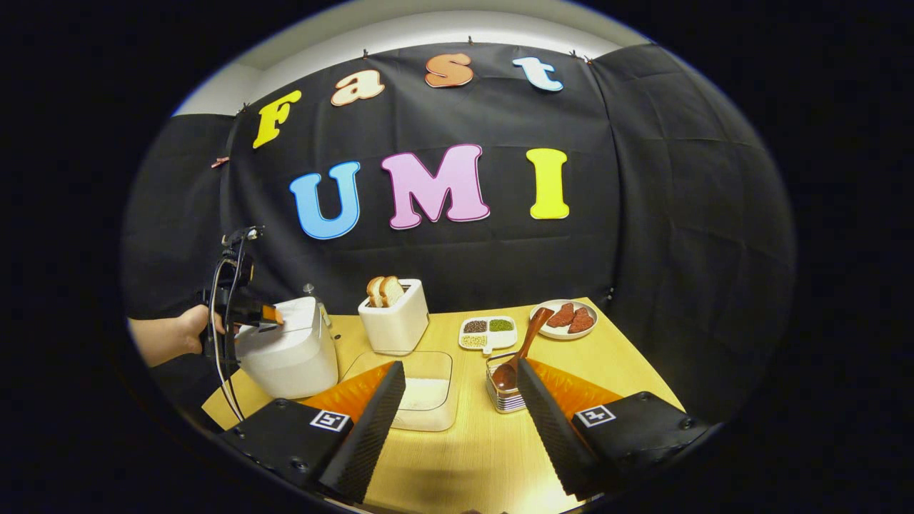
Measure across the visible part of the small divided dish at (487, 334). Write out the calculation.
Real size ~ 16.2 cm
Edges: (457, 337), (516, 334)
Size in pixels = sqrt((516 - 457)**2 + (337 - 334)**2) = 59 px
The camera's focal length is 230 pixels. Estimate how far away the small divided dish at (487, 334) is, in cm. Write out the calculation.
Depth = focal length * real size / size in pixels = 230 * 16.2 / 59 = 63.2 cm
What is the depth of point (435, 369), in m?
0.446
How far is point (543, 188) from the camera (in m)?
0.764
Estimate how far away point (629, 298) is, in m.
0.768
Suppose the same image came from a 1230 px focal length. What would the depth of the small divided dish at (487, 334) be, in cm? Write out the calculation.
Depth = focal length * real size / size in pixels = 1230 * 16.2 / 59 = 337.7 cm
